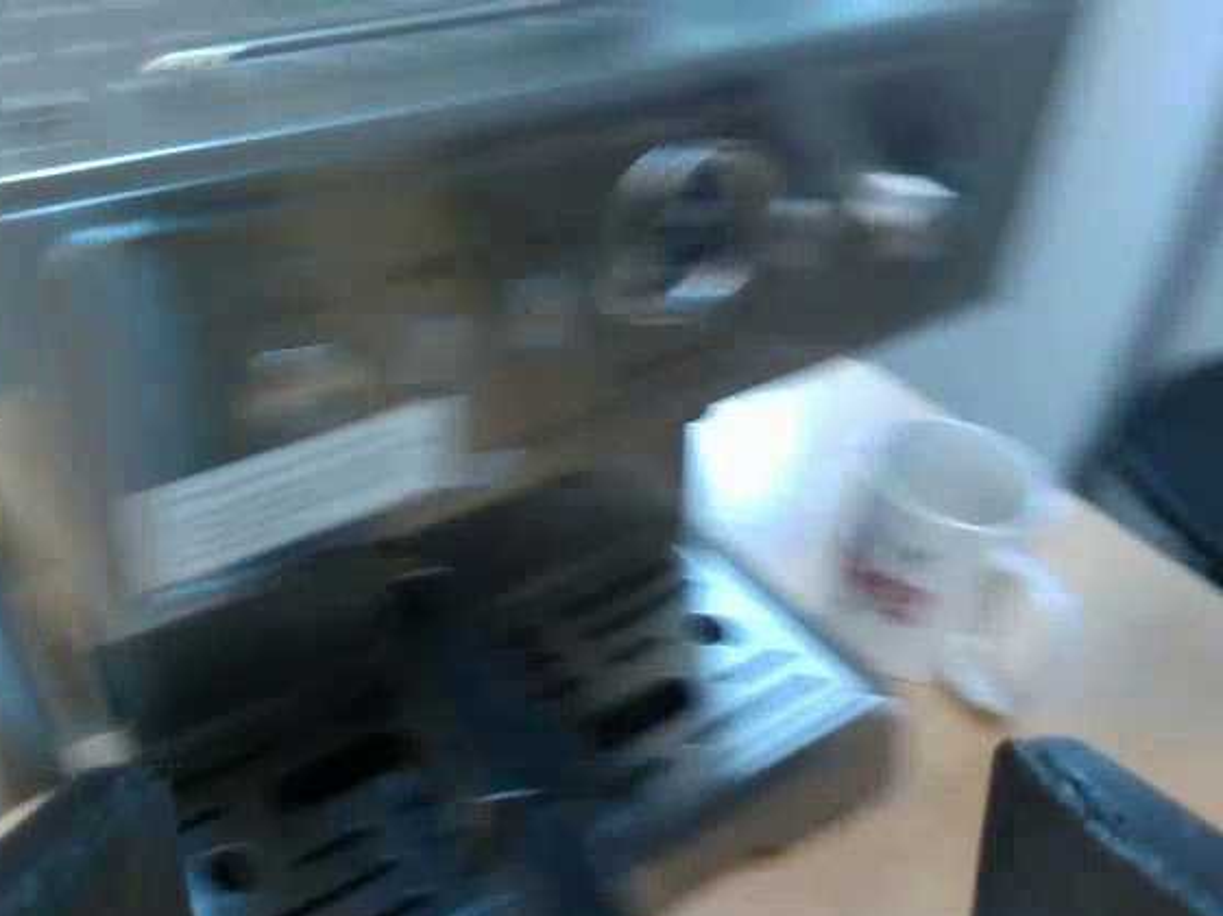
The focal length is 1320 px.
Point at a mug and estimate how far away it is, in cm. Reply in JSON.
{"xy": [940, 572], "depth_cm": 56.4}
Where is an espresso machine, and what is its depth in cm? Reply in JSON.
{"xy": [343, 310], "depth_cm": 24.2}
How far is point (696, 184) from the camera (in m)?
0.29
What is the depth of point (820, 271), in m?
0.34
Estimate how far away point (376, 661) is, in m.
0.49
